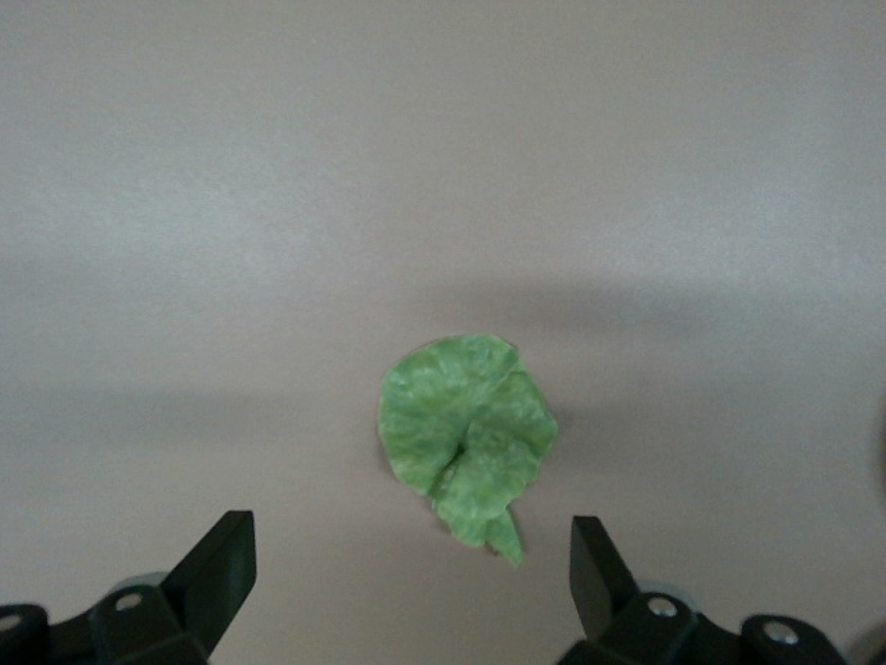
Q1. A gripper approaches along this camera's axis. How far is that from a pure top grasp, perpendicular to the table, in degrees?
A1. 8

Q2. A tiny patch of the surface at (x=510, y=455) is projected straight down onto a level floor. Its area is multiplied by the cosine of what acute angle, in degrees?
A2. 19

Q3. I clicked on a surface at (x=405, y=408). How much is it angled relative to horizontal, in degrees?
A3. 8

